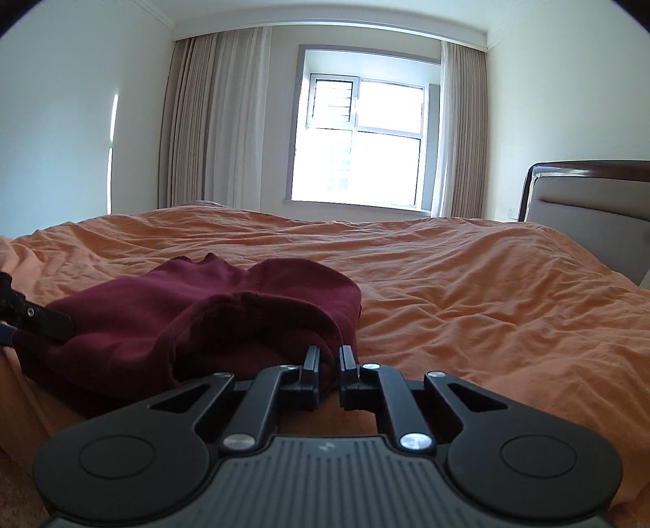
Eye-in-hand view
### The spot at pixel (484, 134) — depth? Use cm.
242.6 centimeters

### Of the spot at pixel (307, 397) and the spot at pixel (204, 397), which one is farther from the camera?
the spot at pixel (307, 397)

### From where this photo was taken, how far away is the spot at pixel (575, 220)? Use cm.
108.2 centimeters

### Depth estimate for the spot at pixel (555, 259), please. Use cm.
47.5 centimeters

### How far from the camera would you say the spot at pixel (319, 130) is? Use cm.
319.7 centimeters

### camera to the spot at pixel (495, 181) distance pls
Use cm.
233.8 centimeters

